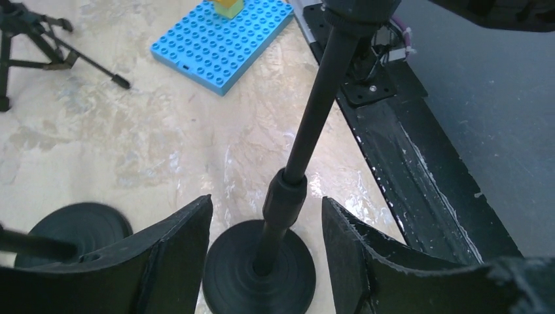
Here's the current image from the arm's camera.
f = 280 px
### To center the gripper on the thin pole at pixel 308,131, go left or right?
right

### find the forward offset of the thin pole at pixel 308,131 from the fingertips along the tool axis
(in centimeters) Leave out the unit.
1.8

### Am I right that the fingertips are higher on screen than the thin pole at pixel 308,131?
no

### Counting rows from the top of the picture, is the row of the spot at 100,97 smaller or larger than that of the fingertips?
smaller

